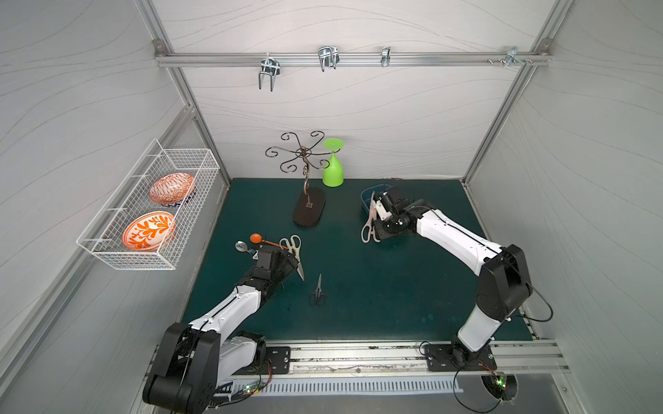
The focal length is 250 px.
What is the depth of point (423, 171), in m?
1.23
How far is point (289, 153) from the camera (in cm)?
88.0
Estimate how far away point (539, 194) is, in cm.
83.3
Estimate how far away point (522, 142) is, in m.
0.91
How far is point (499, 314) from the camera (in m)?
0.48
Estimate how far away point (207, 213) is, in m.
1.15
